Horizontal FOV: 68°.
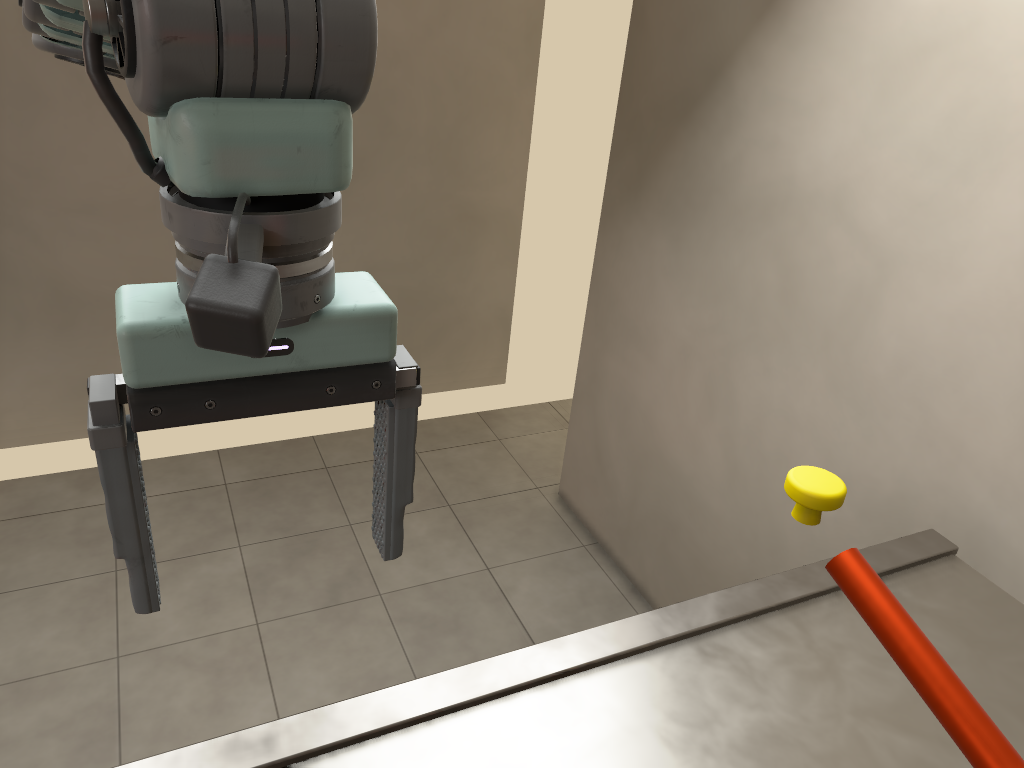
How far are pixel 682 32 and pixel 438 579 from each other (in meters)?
1.44

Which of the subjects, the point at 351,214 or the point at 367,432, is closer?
the point at 351,214

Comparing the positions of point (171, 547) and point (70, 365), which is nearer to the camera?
point (171, 547)

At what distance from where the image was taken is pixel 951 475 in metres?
1.19

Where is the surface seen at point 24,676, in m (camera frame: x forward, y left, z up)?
(1.628, 1.040, -0.624)

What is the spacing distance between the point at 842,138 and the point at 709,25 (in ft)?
1.43

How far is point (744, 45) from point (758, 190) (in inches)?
10.97

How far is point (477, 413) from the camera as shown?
281.2 cm

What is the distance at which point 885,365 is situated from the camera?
127.0 cm

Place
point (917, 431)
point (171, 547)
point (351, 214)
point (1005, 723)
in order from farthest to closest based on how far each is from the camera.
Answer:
point (351, 214) → point (171, 547) → point (917, 431) → point (1005, 723)

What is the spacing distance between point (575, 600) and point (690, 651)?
1.30 m

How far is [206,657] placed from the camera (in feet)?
5.64

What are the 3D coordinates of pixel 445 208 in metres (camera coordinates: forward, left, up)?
(2.594, 0.226, 0.597)

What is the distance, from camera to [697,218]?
5.426ft

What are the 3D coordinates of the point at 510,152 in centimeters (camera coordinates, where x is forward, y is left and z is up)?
(260.1, 0.5, 78.9)

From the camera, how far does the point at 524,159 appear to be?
2.63 metres

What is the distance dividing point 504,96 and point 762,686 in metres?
2.19

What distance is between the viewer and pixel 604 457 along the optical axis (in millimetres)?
2126

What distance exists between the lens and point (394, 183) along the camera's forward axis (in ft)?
8.13

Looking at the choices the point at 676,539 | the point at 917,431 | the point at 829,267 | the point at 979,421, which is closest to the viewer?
the point at 979,421

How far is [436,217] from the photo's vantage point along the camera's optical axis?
259.5 centimetres

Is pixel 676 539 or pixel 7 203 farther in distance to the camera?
pixel 7 203

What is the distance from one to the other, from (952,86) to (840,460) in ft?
2.08
